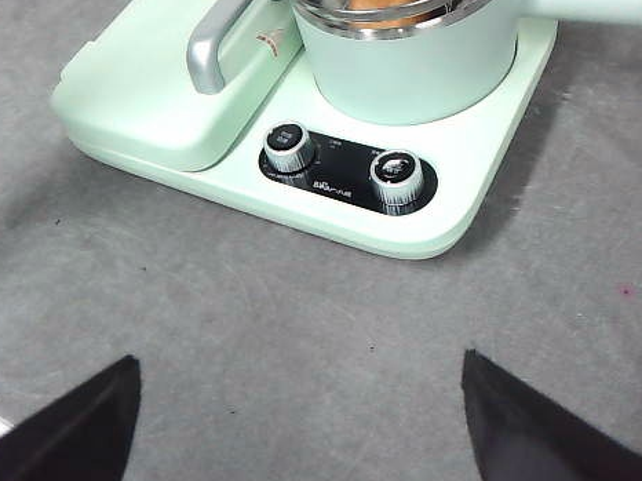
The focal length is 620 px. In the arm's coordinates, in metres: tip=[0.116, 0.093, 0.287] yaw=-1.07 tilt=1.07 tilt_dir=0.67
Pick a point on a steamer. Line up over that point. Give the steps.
Steamer: at (427, 62)
Spot straight below the gripper: below the picture
Error right in the picture ≈ 0.039 m
Error up in the picture ≈ 0.274 m
Picture right, in the arm's axes = (cos(yaw), sin(yaw)) = (cos(-1.07), sin(-1.07)) = (0.480, -0.877)
Picture up, in the arm's axes = (-sin(yaw), cos(yaw)) = (0.877, 0.480)
Move = error right × picture right + error up × picture up = 0.039 × (0.480, -0.877) + 0.274 × (0.877, 0.480) = (0.259, 0.097) m
New position = tip + move = (0.116, 0.093) + (0.259, 0.097) = (0.375, 0.190) m
Distance to move = √(0.259² + 0.097²) = 0.277 m
Lined up before moving (within 0.02 m)? 0.277 ≥ 0.02, so no
